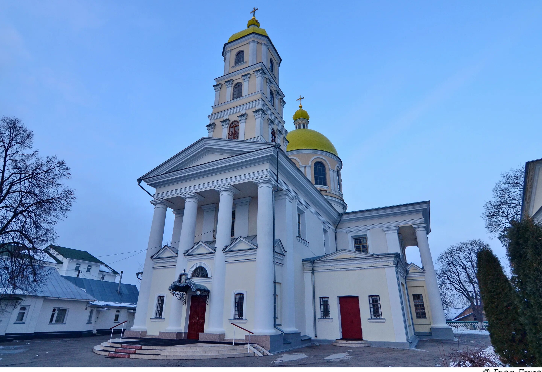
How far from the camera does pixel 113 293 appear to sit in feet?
89.2

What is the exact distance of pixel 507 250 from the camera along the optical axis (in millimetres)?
6484

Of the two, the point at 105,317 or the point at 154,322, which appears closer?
the point at 154,322

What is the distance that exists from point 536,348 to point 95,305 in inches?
959

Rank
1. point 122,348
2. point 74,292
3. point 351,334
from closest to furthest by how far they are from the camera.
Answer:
point 122,348, point 351,334, point 74,292

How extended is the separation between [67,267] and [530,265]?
48.0 metres

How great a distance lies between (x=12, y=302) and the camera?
1680 centimetres

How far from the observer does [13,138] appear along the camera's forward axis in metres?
12.5

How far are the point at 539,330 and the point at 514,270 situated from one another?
1108 millimetres

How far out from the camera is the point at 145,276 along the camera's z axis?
15722mm

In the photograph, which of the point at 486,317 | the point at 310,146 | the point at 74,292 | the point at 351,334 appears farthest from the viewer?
the point at 310,146

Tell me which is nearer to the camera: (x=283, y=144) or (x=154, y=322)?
(x=154, y=322)

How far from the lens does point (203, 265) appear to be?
14.4 m

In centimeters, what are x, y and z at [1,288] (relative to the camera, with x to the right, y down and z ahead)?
(-1419, 539, 1630)

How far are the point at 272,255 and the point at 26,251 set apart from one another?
956cm

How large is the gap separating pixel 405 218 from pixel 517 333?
587 inches

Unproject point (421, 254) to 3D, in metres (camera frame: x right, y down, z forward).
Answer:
(9.84, 4.47, 20.28)

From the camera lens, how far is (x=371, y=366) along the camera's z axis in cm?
860

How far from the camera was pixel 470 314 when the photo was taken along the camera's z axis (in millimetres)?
46162

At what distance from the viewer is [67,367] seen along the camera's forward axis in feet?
27.4

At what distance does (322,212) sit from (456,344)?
32.3 feet

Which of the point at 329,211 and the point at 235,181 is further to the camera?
the point at 329,211

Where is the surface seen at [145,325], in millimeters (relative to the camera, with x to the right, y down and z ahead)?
(-5954, 6642, 14772)
